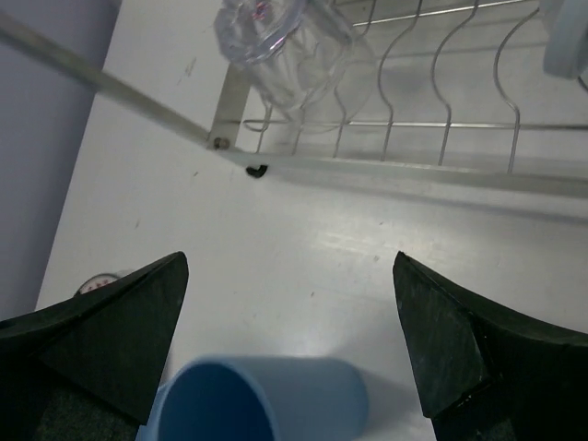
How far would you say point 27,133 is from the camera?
1.914ft

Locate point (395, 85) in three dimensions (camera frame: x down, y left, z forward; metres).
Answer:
(-0.115, -0.087, 0.304)

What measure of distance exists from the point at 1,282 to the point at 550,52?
28.85 inches

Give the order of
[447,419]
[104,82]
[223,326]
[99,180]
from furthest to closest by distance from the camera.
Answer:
[99,180], [223,326], [104,82], [447,419]

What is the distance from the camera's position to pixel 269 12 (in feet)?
0.689

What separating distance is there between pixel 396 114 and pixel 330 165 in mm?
92

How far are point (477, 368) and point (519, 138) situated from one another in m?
0.221

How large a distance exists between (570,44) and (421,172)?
0.285ft

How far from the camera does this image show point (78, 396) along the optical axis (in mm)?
80

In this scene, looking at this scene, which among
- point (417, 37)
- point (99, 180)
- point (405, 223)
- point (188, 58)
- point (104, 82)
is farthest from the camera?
point (99, 180)

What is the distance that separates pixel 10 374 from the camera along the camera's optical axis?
0.203 ft

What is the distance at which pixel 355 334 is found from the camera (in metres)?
0.280

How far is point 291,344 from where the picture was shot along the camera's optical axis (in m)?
0.309

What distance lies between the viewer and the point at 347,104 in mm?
328

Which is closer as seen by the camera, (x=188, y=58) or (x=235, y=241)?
(x=235, y=241)

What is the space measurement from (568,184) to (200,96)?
404 mm

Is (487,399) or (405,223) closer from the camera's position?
(487,399)

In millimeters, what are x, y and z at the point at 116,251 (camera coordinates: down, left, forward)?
(41, 237, 486)

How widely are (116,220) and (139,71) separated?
9.26 inches

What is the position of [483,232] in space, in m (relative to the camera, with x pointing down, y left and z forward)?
(0.009, -0.130, 0.244)

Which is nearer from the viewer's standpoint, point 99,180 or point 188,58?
point 188,58

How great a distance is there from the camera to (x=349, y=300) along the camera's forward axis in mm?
288

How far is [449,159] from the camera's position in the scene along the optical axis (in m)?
0.268
